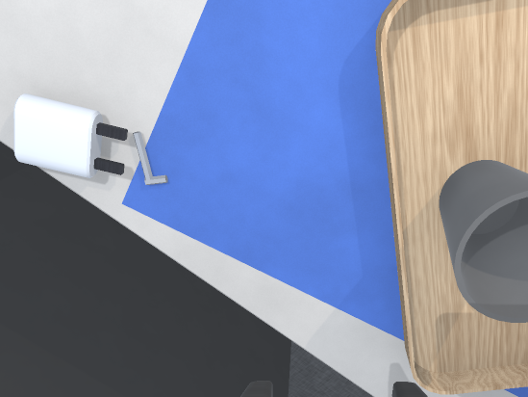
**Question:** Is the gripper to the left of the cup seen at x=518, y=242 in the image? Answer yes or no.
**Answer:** yes

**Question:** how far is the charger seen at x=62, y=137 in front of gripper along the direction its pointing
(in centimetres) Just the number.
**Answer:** 18.2

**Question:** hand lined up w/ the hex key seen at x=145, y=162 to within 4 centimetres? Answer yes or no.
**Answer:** no

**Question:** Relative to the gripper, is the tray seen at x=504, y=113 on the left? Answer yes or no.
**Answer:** no

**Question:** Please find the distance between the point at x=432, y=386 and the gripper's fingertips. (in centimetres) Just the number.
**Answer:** 25.1

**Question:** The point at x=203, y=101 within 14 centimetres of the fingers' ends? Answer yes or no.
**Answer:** no

